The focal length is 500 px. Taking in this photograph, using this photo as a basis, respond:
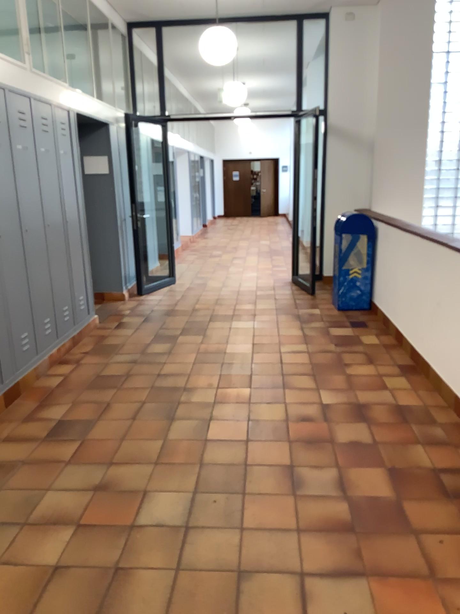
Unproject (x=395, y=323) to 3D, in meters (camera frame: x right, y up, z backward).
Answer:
(1.53, -0.22, -4.64)

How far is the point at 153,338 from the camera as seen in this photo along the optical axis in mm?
4875

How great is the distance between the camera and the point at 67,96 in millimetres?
4551

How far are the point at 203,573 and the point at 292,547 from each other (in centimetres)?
39

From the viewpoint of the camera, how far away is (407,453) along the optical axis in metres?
2.79

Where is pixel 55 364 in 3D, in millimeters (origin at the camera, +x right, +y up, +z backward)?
(-1464, -541, -4234)

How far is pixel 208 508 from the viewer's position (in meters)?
2.36

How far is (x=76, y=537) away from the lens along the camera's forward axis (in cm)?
219

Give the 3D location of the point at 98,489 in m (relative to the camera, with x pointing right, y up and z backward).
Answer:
(-0.66, -0.95, -2.53)

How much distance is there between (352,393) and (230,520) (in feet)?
5.29

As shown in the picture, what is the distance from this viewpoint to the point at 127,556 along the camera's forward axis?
2072 mm

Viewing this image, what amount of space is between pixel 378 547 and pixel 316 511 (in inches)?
12.7

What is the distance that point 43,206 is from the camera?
414cm

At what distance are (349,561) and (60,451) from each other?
1716 mm

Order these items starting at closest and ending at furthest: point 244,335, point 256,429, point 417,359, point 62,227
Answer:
point 256,429 < point 417,359 < point 62,227 < point 244,335

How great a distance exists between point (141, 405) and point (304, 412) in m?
1.11

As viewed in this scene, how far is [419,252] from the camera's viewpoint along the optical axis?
4023mm

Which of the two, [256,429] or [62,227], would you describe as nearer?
[256,429]

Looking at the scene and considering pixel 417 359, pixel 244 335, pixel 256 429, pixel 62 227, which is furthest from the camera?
pixel 244 335

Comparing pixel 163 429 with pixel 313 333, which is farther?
pixel 313 333

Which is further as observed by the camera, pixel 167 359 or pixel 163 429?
pixel 167 359

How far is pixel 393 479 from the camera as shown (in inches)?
101

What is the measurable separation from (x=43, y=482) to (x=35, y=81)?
10.1 feet
